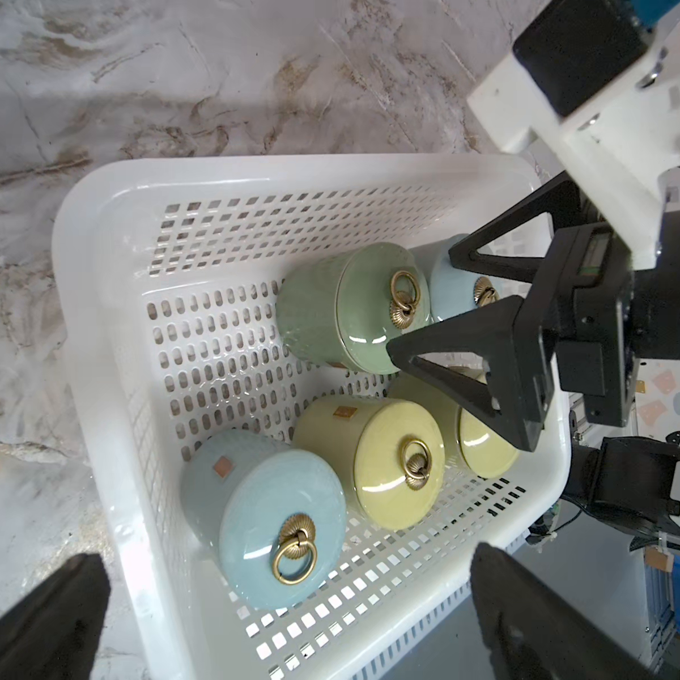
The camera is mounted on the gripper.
how much distance between gripper fingers and the white basket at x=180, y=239 -> Close to 0.156 m.
Which way, and how far, should the hand shift sideways to be centered on the sage-green glazed ceramic tea canister at x=354, y=298? -> Approximately 0.038 m right.
In gripper-forward terms, how far away is the sage-green glazed ceramic tea canister at x=354, y=298 from the tips? -> Looks like 0.154 m.
how far r the fingers from the blue canister at x=263, y=497 -> 0.103 m in a straight line.
Check the wrist cam and decide if the hand goes up or down to aim at the sage-green glazed ceramic tea canister at x=354, y=298. -> Shift up, then it points at the sage-green glazed ceramic tea canister at x=354, y=298.
